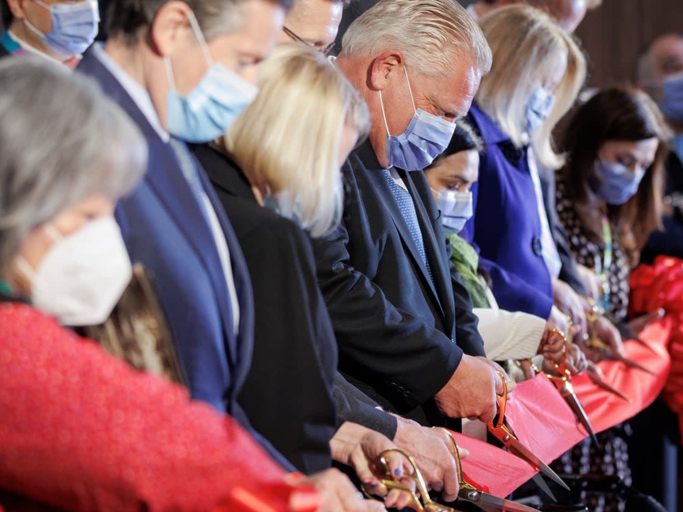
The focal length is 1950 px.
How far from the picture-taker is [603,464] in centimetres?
680

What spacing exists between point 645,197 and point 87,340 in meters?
5.40

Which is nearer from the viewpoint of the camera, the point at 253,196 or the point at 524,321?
the point at 253,196

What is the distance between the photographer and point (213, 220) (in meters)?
2.93

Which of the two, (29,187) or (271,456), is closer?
(29,187)

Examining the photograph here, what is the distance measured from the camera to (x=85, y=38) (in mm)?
5505

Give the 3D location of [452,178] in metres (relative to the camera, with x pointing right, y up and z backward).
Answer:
(0.31, 0.21, -5.36)

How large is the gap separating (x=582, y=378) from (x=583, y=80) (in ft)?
3.82

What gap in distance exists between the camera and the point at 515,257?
5990 millimetres

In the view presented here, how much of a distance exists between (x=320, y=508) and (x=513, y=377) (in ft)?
10.2

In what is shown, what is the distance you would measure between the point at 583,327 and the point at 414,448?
9.11ft

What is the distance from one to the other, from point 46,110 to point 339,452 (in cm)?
123

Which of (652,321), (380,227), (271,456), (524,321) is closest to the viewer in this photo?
(271,456)

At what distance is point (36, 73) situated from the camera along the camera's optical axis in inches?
95.0

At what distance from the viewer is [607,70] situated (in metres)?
13.9

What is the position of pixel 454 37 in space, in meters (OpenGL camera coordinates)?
(0.25, 0.49, -4.40)

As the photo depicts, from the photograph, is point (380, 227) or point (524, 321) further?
point (524, 321)

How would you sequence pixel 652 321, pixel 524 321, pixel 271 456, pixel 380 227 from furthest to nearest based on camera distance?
pixel 652 321
pixel 524 321
pixel 380 227
pixel 271 456

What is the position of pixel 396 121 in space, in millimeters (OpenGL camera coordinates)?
(124, 303, -4399)

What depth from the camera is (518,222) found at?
5.99m

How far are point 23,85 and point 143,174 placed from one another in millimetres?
340

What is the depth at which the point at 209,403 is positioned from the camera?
2.82 meters

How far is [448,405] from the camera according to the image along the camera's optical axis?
4.29 m
